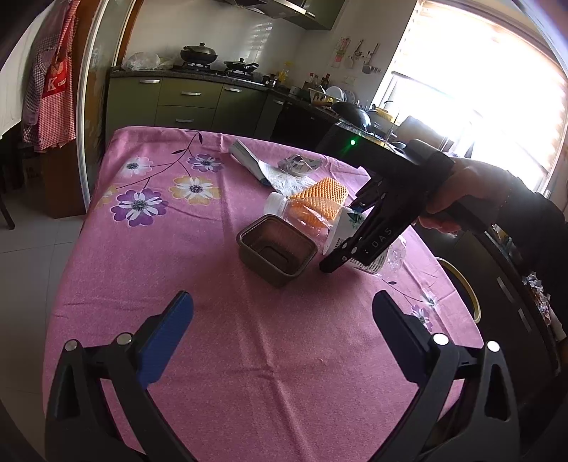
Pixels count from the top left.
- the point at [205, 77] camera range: 121 centimeters
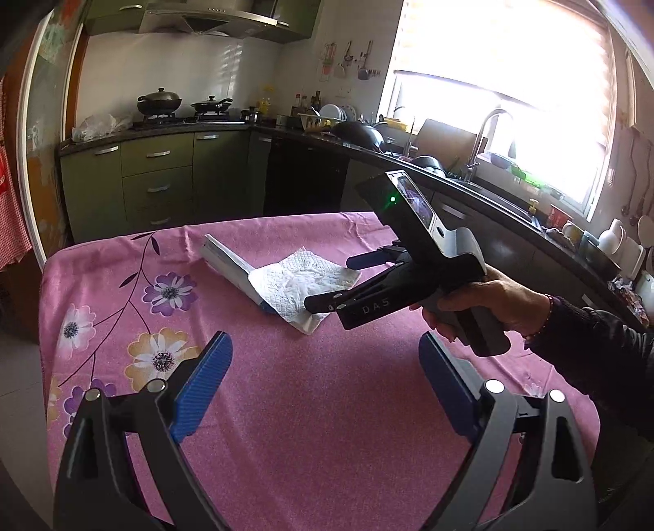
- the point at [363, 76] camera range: 133 centimeters
